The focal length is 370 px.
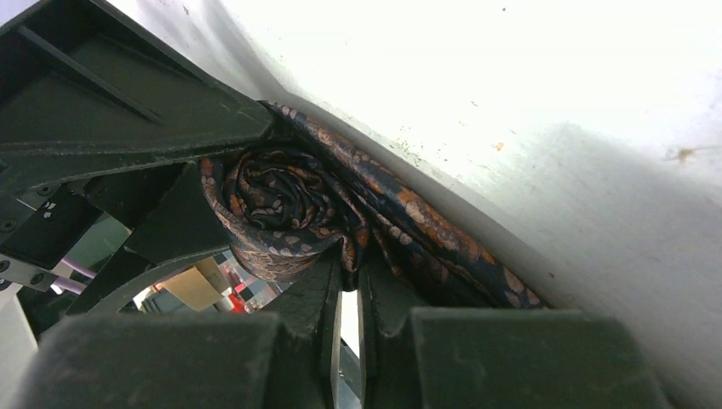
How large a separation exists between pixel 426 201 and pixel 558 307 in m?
0.041

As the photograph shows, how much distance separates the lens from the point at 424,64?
0.077 m

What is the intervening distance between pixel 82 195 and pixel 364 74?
157 mm

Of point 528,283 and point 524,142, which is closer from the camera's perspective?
point 524,142

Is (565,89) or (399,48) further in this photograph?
(399,48)

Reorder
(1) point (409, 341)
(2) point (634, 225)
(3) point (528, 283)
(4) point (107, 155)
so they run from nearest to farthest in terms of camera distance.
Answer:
(1) point (409, 341), (2) point (634, 225), (3) point (528, 283), (4) point (107, 155)

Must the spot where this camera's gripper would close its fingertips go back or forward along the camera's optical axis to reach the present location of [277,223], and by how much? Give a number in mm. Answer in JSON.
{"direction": "back", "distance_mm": 19}

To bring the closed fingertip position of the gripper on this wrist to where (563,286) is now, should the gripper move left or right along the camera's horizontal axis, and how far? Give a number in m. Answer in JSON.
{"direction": "right", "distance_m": 0.047}

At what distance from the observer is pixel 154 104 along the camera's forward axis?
124mm

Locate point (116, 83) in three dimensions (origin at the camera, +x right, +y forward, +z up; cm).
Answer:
(-8.3, 12.6, 4.2)

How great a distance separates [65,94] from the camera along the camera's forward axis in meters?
0.122

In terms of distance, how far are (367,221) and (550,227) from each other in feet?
0.204

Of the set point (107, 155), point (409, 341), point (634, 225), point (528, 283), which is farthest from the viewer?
point (107, 155)

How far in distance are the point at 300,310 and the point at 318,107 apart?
69 mm

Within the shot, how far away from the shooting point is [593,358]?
0.031 metres

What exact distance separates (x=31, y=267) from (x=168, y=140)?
0.364ft

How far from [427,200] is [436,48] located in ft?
0.141

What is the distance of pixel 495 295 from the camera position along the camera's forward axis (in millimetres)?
91

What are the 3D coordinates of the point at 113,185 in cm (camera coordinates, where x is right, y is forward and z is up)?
(-12.0, 18.0, 0.9)

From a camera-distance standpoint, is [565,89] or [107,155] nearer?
[565,89]

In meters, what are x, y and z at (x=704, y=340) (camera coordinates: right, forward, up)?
(0.058, 0.061, -0.023)

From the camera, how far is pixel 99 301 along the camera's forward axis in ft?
0.598

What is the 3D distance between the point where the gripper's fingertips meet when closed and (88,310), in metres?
0.138

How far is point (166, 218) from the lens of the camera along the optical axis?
0.664 feet

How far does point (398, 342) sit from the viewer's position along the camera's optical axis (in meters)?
0.041

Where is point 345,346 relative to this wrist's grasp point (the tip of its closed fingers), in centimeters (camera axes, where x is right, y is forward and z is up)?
(-0.9, 18.6, -11.1)

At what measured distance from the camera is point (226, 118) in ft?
0.407
